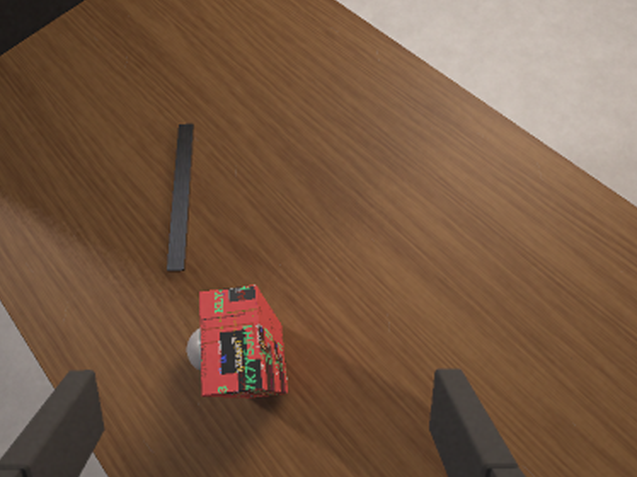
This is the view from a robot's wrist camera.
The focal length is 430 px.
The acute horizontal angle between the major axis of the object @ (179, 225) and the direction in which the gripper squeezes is 88 deg.
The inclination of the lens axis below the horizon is 70 deg.
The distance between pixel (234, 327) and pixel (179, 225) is 231 millimeters.
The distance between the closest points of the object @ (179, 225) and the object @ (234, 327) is 91 millimeters.
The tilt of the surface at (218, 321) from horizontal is 0 deg.
